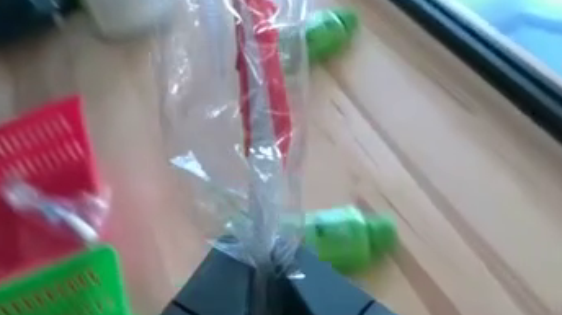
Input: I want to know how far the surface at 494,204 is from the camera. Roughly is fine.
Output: Judging by eye, the surface at 494,204 is 35 cm from the camera.
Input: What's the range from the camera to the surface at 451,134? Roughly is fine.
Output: The photo places the surface at 451,134 at a depth of 40 cm.
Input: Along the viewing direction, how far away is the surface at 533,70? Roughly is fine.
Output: The photo places the surface at 533,70 at a depth of 40 cm.
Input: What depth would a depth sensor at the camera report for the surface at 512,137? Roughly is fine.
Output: Along the camera's viewing axis, the surface at 512,137 is 39 cm out.
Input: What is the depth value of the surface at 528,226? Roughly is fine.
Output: From the viewpoint of this photo, the surface at 528,226 is 34 cm away.
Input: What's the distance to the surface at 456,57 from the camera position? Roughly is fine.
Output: From the viewpoint of this photo, the surface at 456,57 is 45 cm away.
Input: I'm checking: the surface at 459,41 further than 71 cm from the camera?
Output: No
